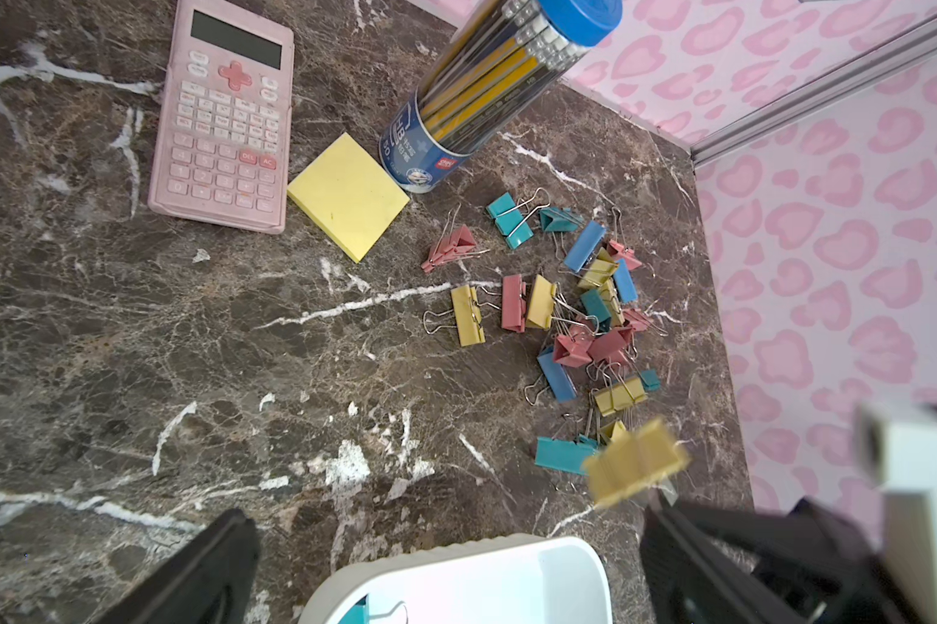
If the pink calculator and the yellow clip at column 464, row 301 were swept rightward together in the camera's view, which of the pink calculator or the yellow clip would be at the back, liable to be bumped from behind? the pink calculator
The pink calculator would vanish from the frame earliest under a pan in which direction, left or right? right
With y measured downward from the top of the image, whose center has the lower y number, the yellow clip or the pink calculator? the pink calculator
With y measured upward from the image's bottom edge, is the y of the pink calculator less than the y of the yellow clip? no
